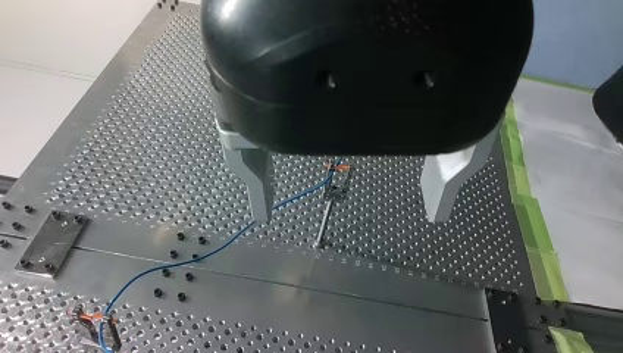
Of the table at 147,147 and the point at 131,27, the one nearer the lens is the table at 147,147.
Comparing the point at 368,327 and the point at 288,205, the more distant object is the point at 288,205.
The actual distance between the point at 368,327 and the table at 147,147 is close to 45.5 cm.
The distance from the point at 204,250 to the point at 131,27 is 133.5 cm.
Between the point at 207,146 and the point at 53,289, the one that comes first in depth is the point at 53,289.
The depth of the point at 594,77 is 114.0 cm.
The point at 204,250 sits 62.7 cm from the camera.
